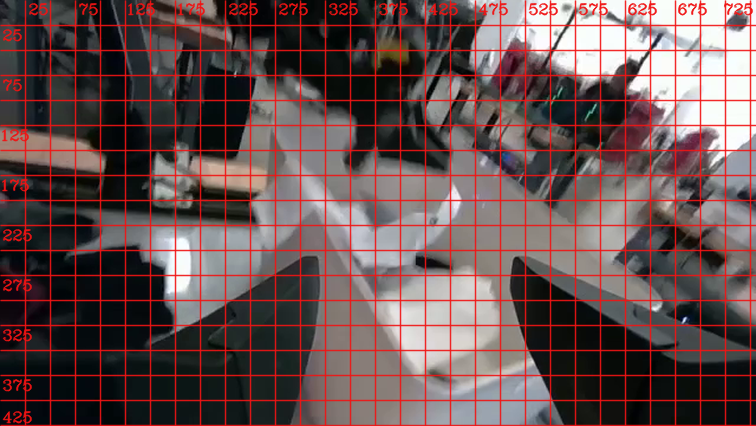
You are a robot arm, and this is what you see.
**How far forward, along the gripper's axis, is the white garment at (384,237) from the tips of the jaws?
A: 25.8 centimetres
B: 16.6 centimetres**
A

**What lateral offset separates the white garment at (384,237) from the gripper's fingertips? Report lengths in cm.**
left by 0.4 centimetres

